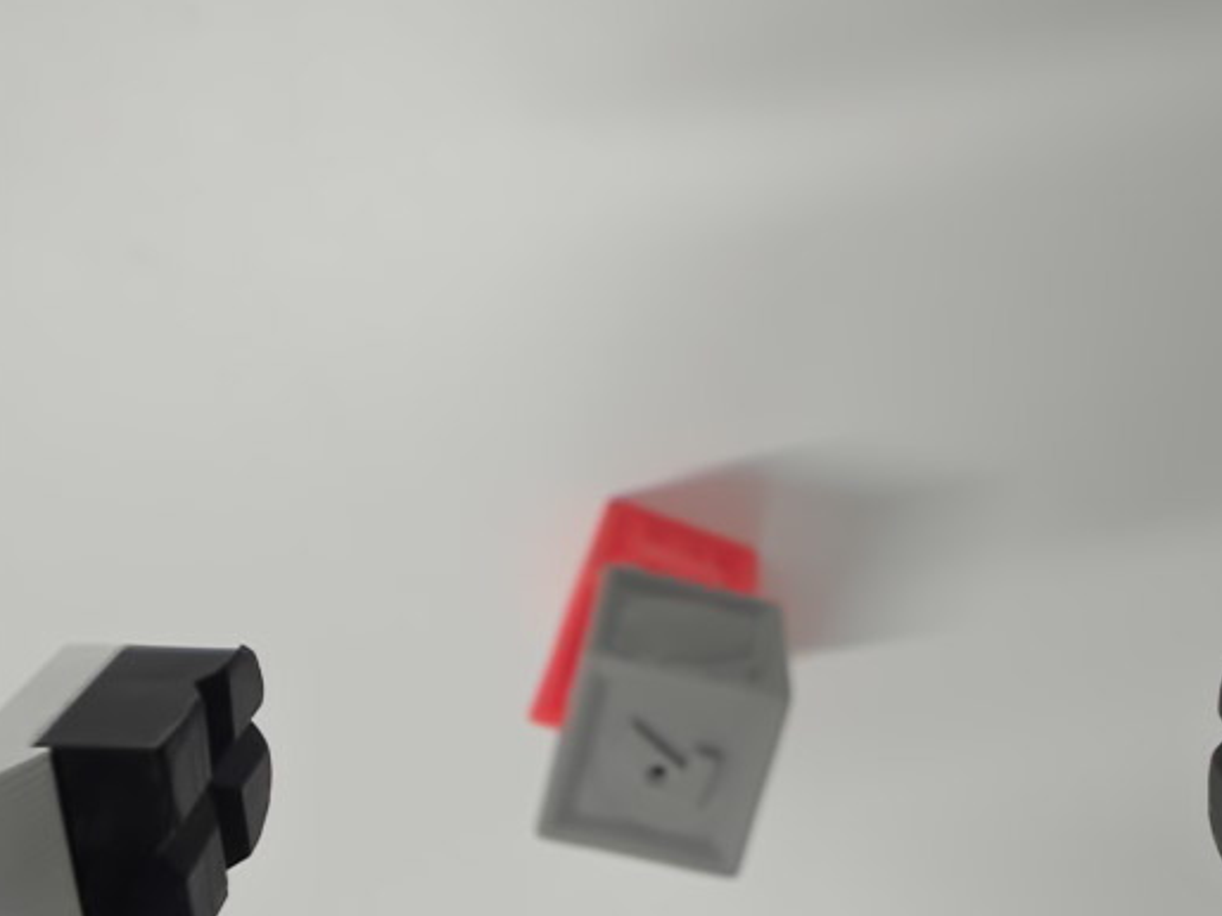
The span of the grey cube from edge to edge is 5.2 cm.
